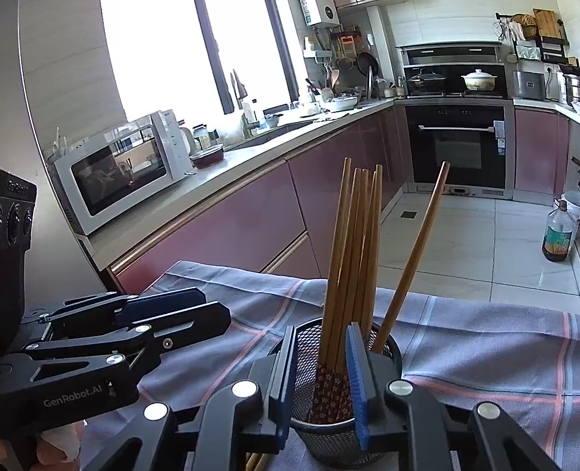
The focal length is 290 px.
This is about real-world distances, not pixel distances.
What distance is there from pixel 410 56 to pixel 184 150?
7.214 feet

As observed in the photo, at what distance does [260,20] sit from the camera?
5.873 feet

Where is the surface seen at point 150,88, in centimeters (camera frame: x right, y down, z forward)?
(-73.0, -76.9, 124.6)

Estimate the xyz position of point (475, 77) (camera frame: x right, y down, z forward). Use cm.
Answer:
(132.5, -122.5, 160.7)

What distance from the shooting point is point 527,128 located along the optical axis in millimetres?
1409

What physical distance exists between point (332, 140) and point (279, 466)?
1.330m

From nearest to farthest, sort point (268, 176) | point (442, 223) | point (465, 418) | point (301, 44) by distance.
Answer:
point (465, 418)
point (268, 176)
point (442, 223)
point (301, 44)

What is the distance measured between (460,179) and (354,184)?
7.264 ft

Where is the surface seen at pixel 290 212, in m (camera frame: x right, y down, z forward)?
(0.000, -0.090, 1.116)

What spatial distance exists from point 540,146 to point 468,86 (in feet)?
2.301

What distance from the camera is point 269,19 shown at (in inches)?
73.39

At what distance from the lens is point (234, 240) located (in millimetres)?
900

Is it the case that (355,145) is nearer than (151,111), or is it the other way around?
(151,111)

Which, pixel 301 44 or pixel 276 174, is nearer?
pixel 276 174

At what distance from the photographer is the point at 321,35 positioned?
2.068 meters

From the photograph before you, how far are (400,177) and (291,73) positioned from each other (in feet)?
4.022

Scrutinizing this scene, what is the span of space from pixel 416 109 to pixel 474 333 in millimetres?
2099

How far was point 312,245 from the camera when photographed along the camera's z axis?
1260 millimetres

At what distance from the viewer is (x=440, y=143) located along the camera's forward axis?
1.921m

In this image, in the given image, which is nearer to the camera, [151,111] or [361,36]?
[151,111]

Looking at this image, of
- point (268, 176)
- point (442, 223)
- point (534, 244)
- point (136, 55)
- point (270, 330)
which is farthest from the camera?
point (442, 223)

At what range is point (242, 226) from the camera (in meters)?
0.928

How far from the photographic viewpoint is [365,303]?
0.183m
